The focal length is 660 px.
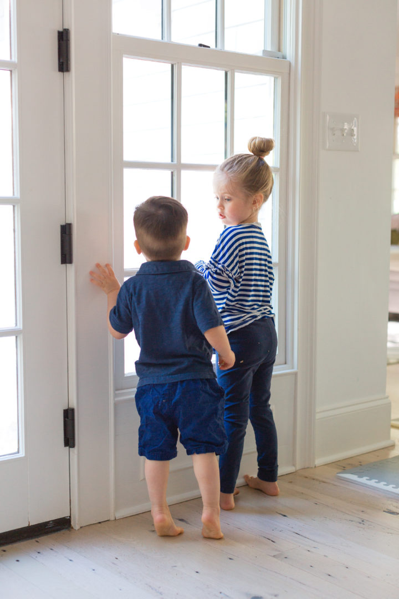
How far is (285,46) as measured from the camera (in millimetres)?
2463

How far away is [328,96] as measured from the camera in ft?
8.32

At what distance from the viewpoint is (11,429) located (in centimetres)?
192

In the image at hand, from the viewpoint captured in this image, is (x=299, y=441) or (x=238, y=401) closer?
(x=238, y=401)

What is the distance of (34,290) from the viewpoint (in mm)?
1916

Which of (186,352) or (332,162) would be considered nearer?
(186,352)

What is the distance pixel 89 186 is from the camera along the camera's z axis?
195 centimetres

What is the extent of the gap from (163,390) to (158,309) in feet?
0.77

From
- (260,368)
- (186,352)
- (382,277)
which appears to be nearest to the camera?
(186,352)

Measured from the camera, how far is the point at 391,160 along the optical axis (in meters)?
2.81

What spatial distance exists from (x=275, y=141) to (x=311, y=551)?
56.2 inches

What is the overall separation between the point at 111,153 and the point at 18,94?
0.31 meters

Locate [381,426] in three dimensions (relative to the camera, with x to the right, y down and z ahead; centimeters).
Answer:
(79, 55, 288)

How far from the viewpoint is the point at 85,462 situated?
6.64 ft

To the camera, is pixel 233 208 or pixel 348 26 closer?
pixel 233 208

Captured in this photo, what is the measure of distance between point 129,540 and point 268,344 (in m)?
0.75

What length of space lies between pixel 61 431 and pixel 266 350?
0.70 m

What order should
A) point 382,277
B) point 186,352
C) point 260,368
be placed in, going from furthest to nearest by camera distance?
1. point 382,277
2. point 260,368
3. point 186,352

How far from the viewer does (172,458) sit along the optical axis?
6.61 feet

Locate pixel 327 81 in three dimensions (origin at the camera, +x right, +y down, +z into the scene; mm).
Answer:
(490, -831, 2527)

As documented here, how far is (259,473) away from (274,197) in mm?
1014

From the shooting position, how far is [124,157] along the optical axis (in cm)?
207

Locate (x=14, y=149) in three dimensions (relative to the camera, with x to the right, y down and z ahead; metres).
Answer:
(-0.52, -0.42, 1.86)
